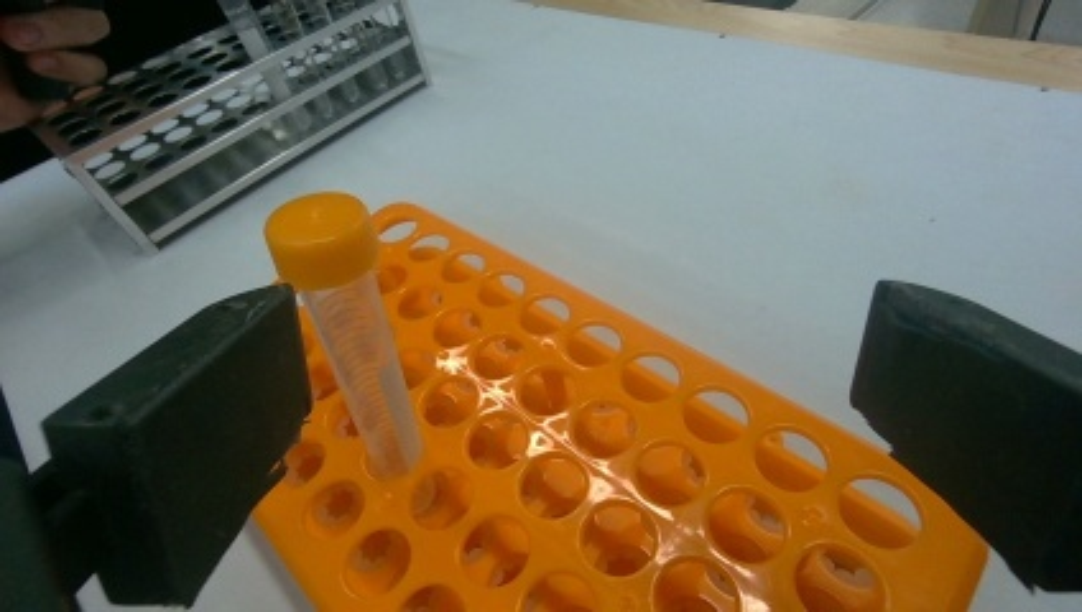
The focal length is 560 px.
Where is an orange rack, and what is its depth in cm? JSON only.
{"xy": [629, 485], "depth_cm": 14.8}
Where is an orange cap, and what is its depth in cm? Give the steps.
Location: (320, 233)
Edges: (274, 256), (371, 224)
Size in pixels = √((371 − 274)² + (256 − 224)²) = 102 px
True size ≈ 1.9 cm
Distance = focal length × true size / size in pixels = 560 × 1.9 / 102 = 10.4 cm
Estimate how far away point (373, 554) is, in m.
0.150
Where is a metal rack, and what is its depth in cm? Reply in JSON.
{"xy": [167, 138], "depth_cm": 35.6}
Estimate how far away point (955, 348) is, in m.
0.068
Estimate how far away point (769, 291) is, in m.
0.246
